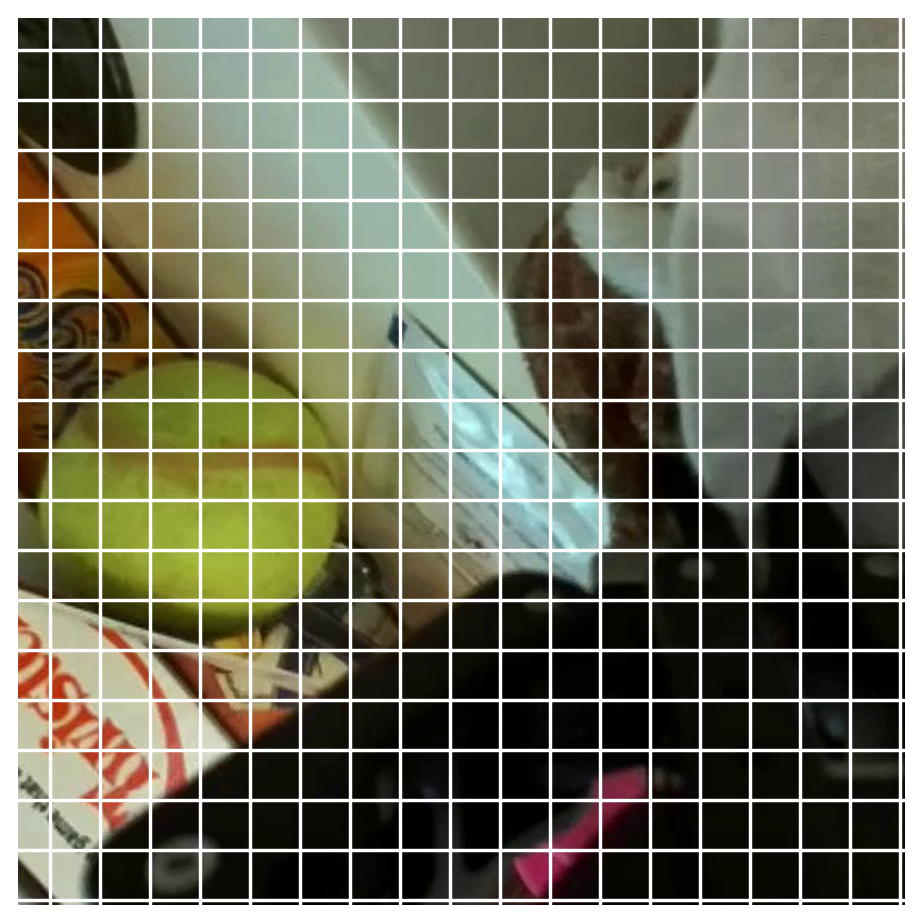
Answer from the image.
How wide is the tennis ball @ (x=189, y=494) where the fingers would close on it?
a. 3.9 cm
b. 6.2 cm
b.
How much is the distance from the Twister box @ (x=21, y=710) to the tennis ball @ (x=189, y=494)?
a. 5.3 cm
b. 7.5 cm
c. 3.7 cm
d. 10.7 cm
b.
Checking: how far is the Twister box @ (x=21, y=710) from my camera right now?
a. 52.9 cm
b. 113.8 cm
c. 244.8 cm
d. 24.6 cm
d.
